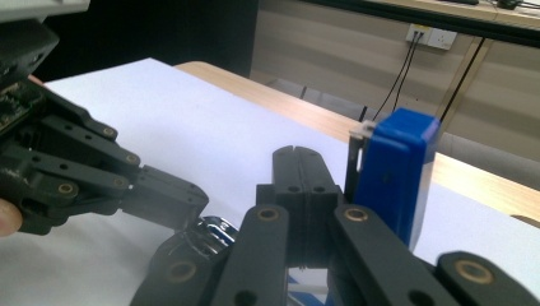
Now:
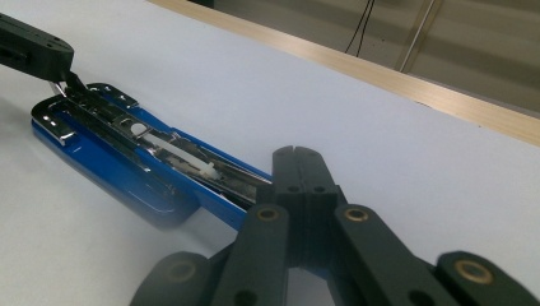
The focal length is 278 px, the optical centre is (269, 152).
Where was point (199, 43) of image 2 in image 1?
[285, 145]
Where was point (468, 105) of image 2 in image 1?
out of view
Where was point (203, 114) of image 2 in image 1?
hidden
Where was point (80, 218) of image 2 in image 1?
out of view
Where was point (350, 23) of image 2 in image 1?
[385, 83]
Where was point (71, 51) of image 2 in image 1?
[205, 203]
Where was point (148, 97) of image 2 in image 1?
hidden
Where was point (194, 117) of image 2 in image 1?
hidden
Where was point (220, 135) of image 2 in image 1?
hidden
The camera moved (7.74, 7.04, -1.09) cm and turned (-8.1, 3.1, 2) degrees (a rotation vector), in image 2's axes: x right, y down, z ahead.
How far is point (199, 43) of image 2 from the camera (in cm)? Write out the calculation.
Match in image 1: (285, 145)
Lens distortion: small
Without the rotation = (285, 145) rotated by (8.1, -3.1, -2) degrees = (269, 105)
Shift in x = 269 − 199 = 70 px
Pixels from centre = 269 − 269 = 0 px
Depth = (focal length × move right − pixels from centre × move ahead) / shift = (278 × 7.74 − 0 × (-1.09)) / 70 = (2151.72 − 0) / 70 = 2151.72 / 70 = 30.7 cm
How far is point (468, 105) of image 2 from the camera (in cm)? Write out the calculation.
Match in image 1: out of view, so can't triangulate
Estimated depth ≈ 30.6 cm
